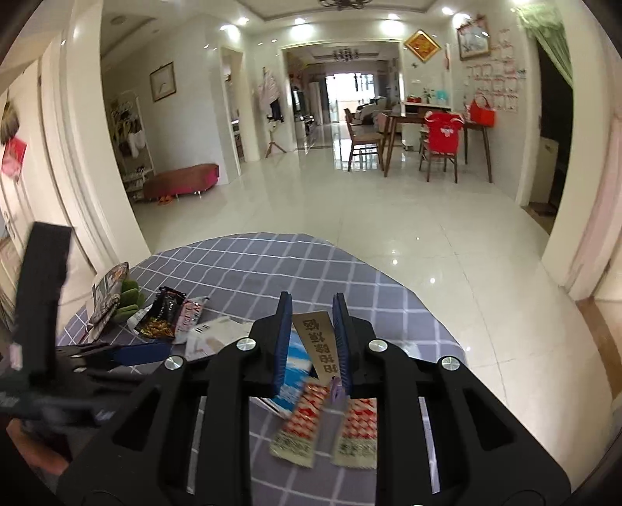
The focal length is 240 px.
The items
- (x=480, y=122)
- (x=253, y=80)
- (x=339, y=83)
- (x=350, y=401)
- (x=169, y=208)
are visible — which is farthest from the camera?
(x=339, y=83)

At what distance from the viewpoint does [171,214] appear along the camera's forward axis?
2.324m

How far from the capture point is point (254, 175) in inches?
119.64

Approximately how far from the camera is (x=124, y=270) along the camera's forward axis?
254mm

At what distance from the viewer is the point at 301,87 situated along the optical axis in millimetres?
4084

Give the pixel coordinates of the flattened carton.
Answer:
(316, 343)

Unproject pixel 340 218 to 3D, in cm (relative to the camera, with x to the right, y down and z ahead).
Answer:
(21.3, -15.6, 179.4)

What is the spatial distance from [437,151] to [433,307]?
1805 mm

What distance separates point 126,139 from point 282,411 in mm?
3804

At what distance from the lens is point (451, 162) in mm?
2716

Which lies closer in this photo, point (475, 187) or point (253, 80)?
point (475, 187)

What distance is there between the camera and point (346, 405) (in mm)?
145

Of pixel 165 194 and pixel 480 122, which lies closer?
pixel 480 122

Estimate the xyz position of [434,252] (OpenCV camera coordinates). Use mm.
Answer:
(745, 77, 1323)

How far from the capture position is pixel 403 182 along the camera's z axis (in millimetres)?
2320

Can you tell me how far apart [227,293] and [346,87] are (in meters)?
5.031

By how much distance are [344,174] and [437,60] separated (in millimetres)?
2759

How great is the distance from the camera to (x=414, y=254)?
4.346 ft
